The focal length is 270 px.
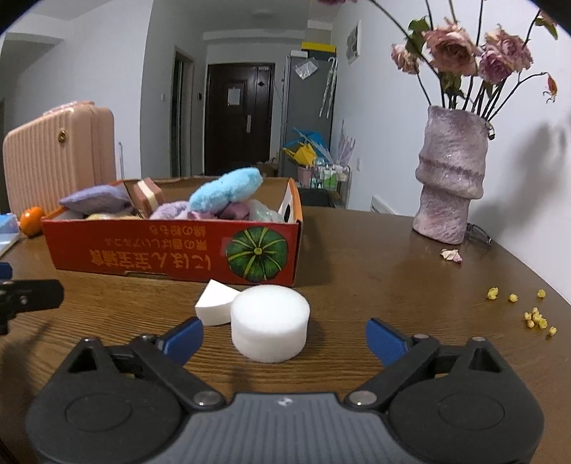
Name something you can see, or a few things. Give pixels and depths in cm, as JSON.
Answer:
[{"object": "red cardboard box", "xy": [171, 253], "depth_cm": 25.2}, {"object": "white foam wedge", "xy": [216, 303], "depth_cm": 20.7}, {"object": "fallen petal", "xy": [451, 255], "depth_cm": 36.0}, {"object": "white foam cylinder", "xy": [269, 323], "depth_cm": 17.8}, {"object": "purple vase", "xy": [451, 175], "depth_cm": 36.8}]

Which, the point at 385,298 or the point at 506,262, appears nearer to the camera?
the point at 385,298

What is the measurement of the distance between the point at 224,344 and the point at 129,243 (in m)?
0.151

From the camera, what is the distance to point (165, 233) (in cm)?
24.1

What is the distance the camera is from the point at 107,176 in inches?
18.48

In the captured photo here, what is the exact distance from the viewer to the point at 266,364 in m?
0.184

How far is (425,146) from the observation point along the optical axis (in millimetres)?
406

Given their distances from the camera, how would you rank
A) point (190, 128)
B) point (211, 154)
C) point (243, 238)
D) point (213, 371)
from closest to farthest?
1. point (213, 371)
2. point (243, 238)
3. point (190, 128)
4. point (211, 154)

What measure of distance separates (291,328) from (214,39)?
4.981 metres

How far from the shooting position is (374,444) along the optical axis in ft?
0.133

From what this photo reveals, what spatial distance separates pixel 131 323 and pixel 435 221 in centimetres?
48.0

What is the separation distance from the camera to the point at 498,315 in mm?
239

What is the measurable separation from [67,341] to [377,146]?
5.112 feet

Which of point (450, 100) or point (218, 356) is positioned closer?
point (218, 356)

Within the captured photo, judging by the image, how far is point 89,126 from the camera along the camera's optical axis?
1.196ft

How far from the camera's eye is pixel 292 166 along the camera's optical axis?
2.869 meters

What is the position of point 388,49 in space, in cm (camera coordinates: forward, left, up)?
(103.9, -55.7, 113.6)

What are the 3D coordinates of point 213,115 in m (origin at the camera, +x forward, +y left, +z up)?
(4.099, 1.290, 2.513)
